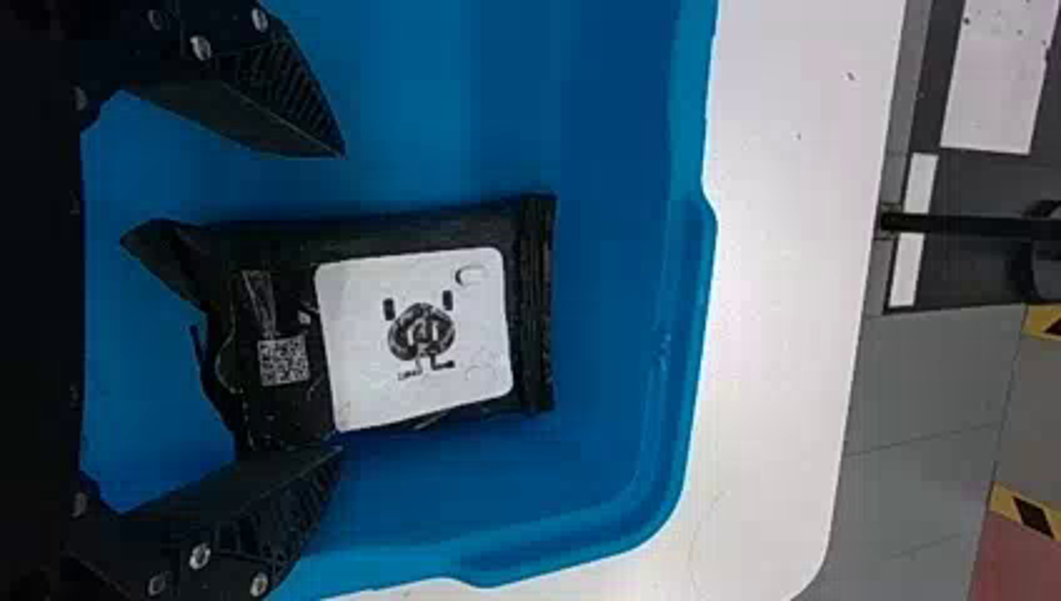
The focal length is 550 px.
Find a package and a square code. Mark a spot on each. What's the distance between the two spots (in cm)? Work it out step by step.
Package: at (301, 314), depth ≈ 16.7 cm
Square code: at (284, 361), depth ≈ 16.4 cm
Offset in the image plane ≈ 1.5 cm
Depth offset = 16.7 - 16.4 = 0.3 cm
Straight-line distance = √(offset in the image plane² + depth offset²) = √(1.5² + 0.3²) = 1.5 cm
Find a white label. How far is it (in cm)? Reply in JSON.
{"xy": [419, 339], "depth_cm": 18.5}
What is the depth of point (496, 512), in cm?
18.1
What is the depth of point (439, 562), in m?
0.168
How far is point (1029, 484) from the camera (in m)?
1.732
